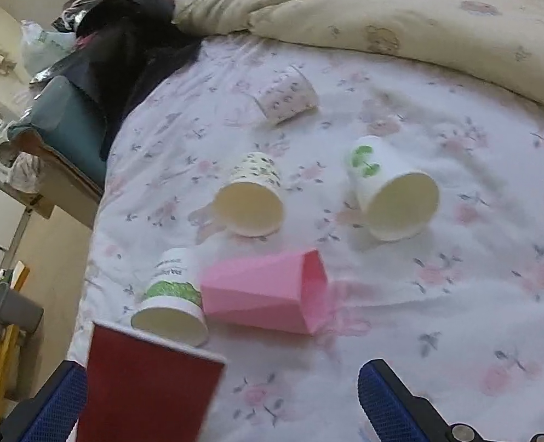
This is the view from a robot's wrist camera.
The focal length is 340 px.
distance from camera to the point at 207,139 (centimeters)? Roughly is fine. 49 cm
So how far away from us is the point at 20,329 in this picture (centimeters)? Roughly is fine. 121 cm
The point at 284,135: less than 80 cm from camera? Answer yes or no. yes
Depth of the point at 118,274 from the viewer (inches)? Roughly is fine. 16 in
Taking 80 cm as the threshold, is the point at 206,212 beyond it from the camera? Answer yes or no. no
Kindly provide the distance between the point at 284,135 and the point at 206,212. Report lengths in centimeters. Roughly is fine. 14 cm
